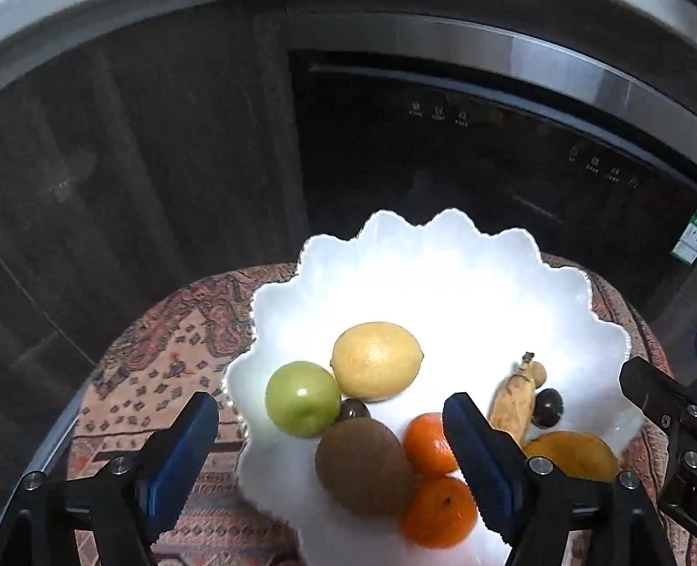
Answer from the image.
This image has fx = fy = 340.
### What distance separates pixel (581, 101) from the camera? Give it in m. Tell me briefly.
The depth of pixel (581, 101) is 0.258 m.

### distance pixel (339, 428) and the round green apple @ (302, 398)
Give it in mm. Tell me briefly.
The distance separating pixel (339, 428) and the round green apple @ (302, 398) is roughly 29 mm.

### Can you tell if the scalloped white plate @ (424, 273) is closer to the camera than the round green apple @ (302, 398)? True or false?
False

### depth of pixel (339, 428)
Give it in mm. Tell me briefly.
From the lens, pixel (339, 428) is about 180 mm away.

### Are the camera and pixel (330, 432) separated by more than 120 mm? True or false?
True

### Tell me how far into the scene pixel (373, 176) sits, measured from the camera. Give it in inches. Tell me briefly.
The range from the camera to pixel (373, 176) is 18.2 in.

